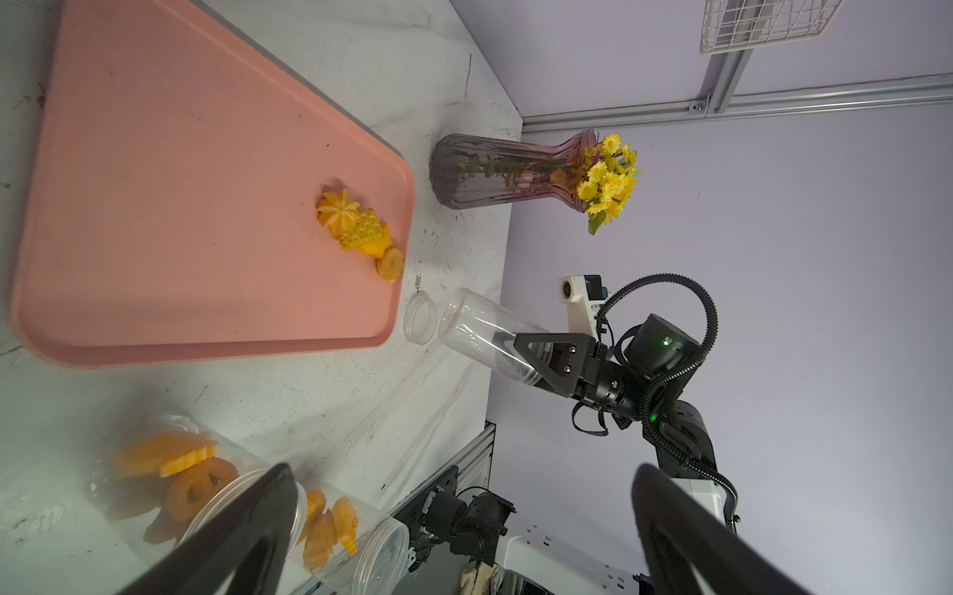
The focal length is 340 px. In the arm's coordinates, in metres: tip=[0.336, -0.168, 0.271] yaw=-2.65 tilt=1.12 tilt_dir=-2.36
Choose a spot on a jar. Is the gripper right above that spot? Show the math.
Jar: pixel (157, 509)
Spot straight below the gripper: (108, 340)
Offset right in the picture ≈ -0.010 m, after correcting for the viewing angle (in raw pixels, the point is right of the landing spot)
Offset up in the picture ≈ -0.086 m
Picture right, in the arm's axes = (cos(yaw), sin(yaw)) = (cos(-2.65), sin(-2.65)) = (-0.882, -0.472)
Picture up, in the arm's axes = (-sin(yaw), cos(yaw)) = (0.472, -0.882)
Move = offset right × picture right + offset up × picture up = -0.010 × (-0.882, -0.472) + (-0.086) × (0.472, -0.882) = (-0.032, 0.081) m
Goal = tip + move = (0.336, -0.168) + (-0.032, 0.081) = (0.304, -0.087) m
Length of the move = √((-0.032)² + 0.081²) = 0.087 m
Lined up (within 0.02 m)? 0.087 ≥ 0.02, so no
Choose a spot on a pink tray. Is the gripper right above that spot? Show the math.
Pink tray: pixel (180, 259)
Spot straight below the gripper: (108, 340)
Offset right in the picture ≈ 0.043 m
Offset up in the picture ≈ 0.043 m
Picture right, in the arm's axes = (cos(yaw), sin(yaw)) = (cos(-2.65), sin(-2.65)) = (-0.882, -0.472)
Picture up, in the arm's axes = (-sin(yaw), cos(yaw)) = (0.472, -0.882)
Move = offset right × picture right + offset up × picture up = 0.043 × (-0.882, -0.472) + 0.043 × (0.472, -0.882) = (-0.018, -0.058) m
Goal = tip + move = (0.336, -0.168) + (-0.018, -0.058) = (0.318, -0.226) m
Length of the move = √((-0.018)² + (-0.058)²) = 0.061 m
Lined up (within 0.02 m)? 0.061 ≥ 0.02, so no
